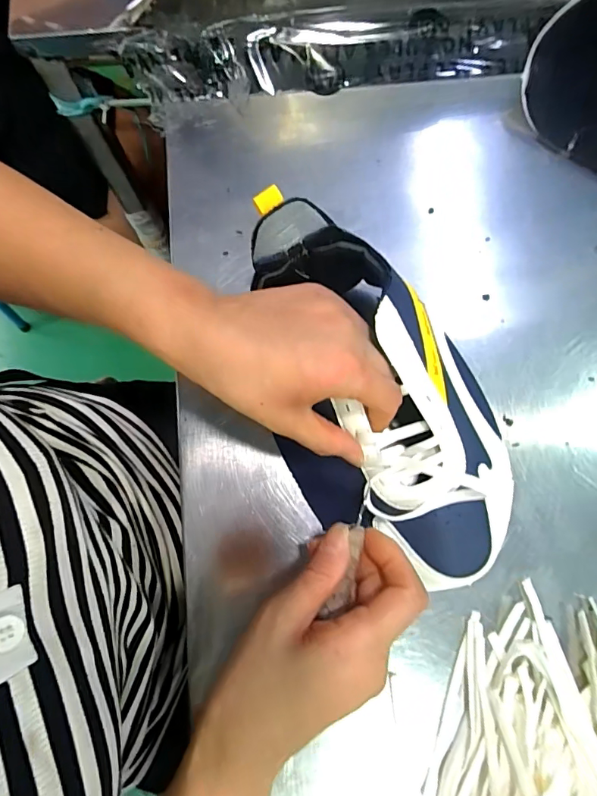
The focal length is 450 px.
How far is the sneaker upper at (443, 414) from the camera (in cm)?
29.3
